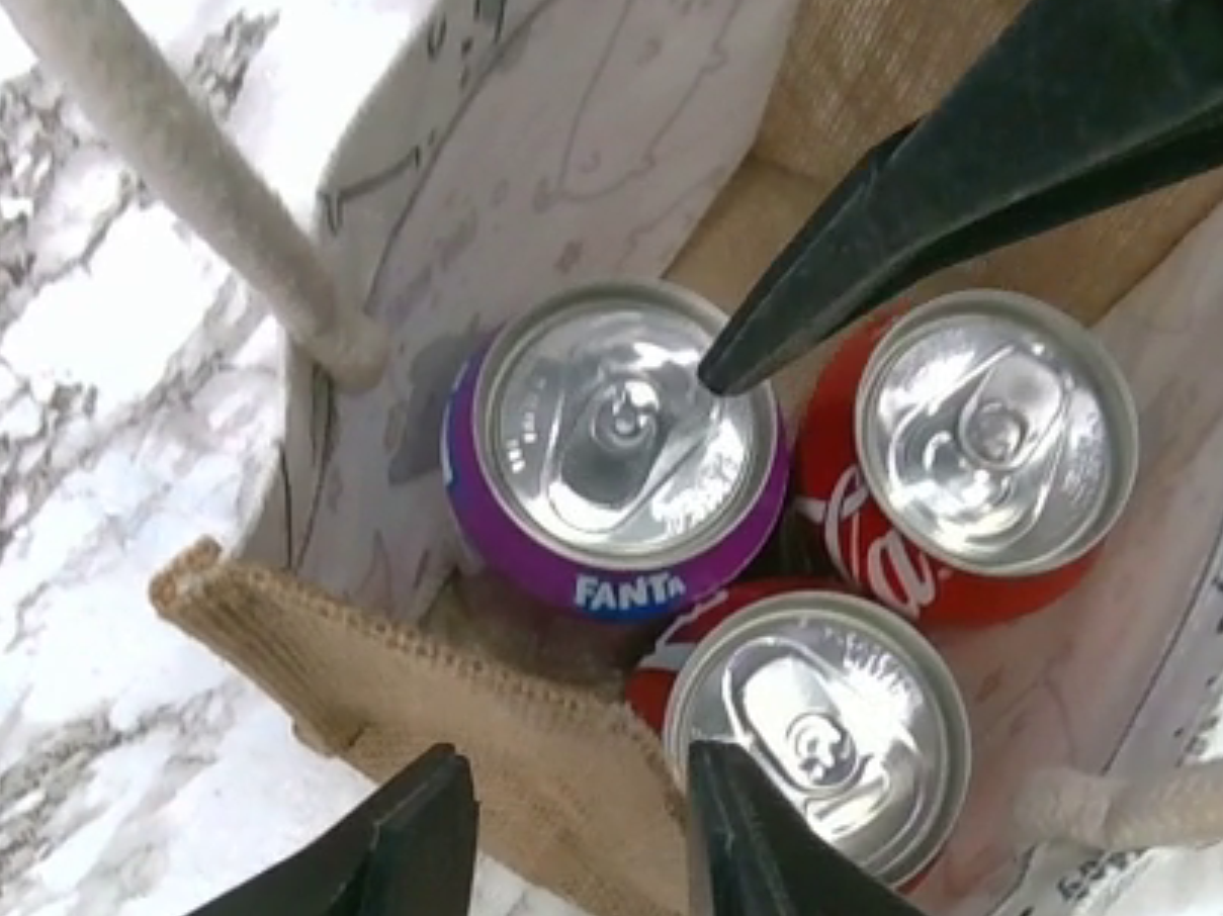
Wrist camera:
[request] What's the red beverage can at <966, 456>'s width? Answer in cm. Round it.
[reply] 6 centimetres
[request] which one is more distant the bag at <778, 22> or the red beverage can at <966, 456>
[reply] the bag
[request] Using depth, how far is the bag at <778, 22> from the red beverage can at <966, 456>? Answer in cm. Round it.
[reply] 12 centimetres
